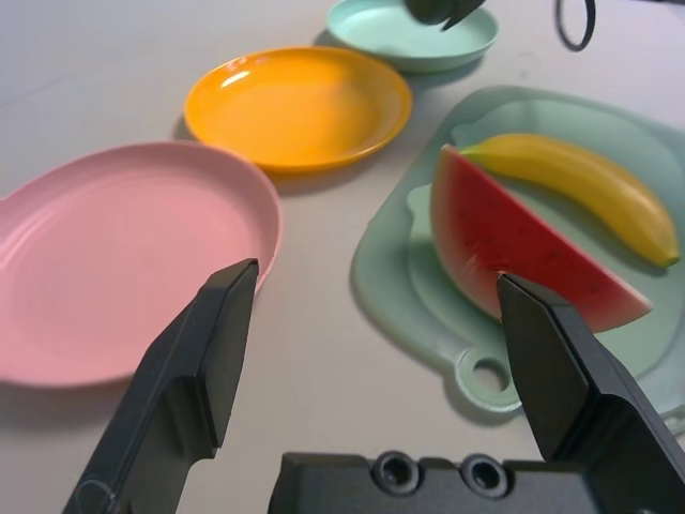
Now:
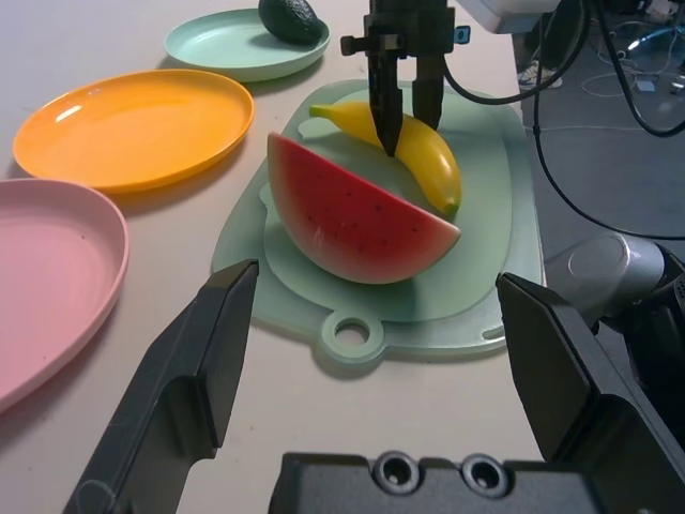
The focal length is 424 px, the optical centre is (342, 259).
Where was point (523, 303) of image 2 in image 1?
on the gripper
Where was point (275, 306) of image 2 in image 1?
[410, 325]
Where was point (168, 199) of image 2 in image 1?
[314, 185]
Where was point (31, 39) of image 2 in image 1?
out of view
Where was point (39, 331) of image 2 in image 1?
[187, 293]
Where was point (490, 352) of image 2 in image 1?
hidden
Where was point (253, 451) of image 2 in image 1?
hidden
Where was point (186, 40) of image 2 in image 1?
[349, 18]
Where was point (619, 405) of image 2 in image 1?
on the gripper
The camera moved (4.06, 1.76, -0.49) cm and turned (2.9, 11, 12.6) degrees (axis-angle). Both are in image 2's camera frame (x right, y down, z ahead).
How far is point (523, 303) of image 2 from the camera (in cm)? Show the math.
In image 1: it moves with the camera, so can't triangulate
Depth by eye: about 10.8 cm
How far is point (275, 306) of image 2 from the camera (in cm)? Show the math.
In image 1: (410, 325)
Lens distortion: small
With the camera's turn undone = (410, 325) rotated by (-2.9, -11, -12.6) degrees = (344, 338)
Disparity in x = 344 - 275 = 69 px
Pixels from centre = 344 - 342 = 2 px
Depth = (focal length * move right - pixels from centre * move ahead) / disparity = (424 * 4.06 - 2 * (-0.49)) / 69 = (1721.44 - (-0.98)) / 69 = 1722.42 / 69 = 25.0 cm
